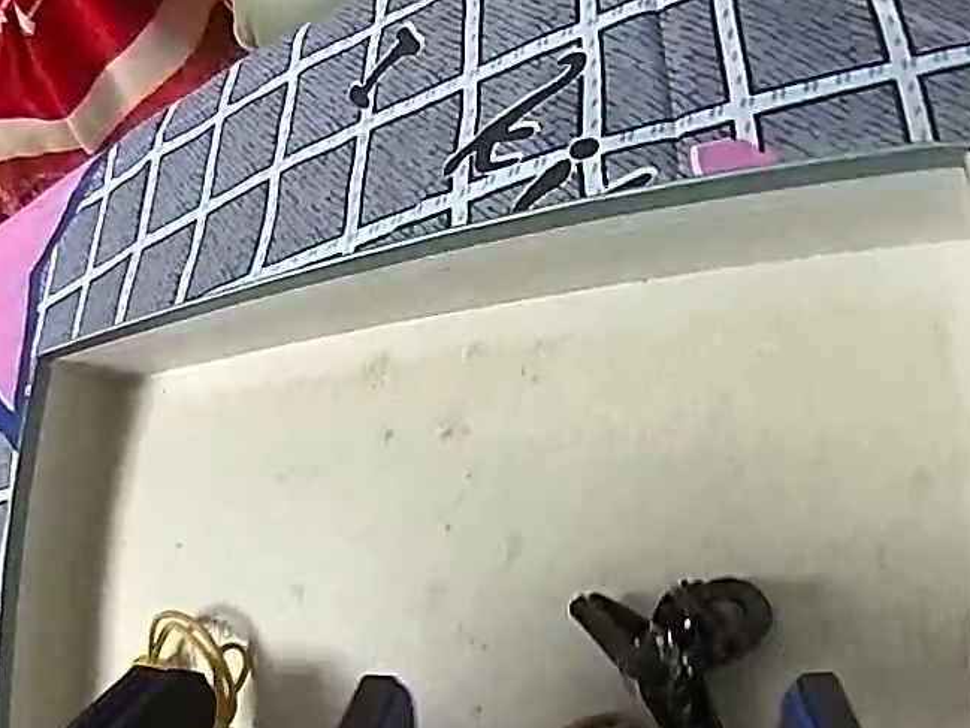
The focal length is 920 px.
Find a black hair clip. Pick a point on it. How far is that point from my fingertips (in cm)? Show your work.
Where the fingertips would meet: pixel (601, 724), depth ~ 12.9 cm
Black hair clip: pixel (704, 625), depth ~ 16.1 cm
Forward = object depth - fingertip depth = 16.1 - 12.9 = 3.2 cm
Right of the fingertips ~ 1.8 cm
Down from the fingertips ~ -0.9 cm
Total distance = sqrt(forward**2 + right**2 + down**2) = sqrt(3.2**2 + 1.8**2 + (-0.9)**2) = 3.8 cm
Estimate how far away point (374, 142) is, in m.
0.259
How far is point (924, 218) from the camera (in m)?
0.165
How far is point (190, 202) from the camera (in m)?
0.304
